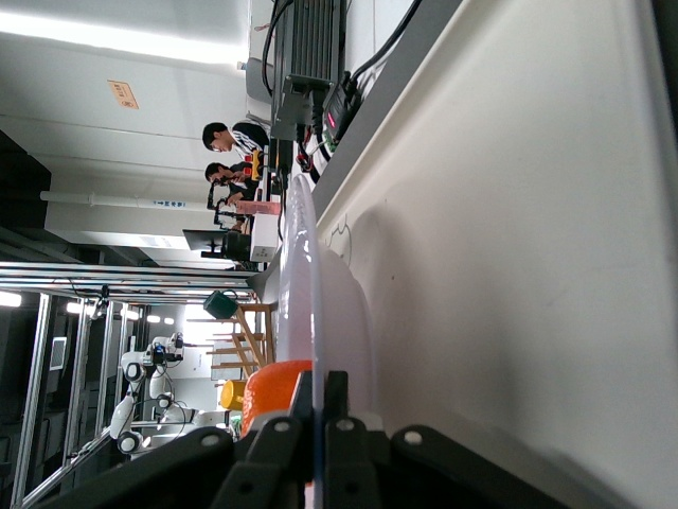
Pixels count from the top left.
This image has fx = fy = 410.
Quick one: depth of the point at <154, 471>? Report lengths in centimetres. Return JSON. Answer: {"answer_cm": 10.0}
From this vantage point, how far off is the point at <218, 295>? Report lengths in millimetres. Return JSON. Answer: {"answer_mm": 1121}
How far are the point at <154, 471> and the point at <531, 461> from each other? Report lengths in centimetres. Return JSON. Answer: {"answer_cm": 10.2}
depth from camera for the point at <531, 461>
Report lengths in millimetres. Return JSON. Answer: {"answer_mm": 116}
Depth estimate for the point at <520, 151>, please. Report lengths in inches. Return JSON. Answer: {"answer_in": 5.1}
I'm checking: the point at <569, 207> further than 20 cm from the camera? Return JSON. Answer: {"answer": false}
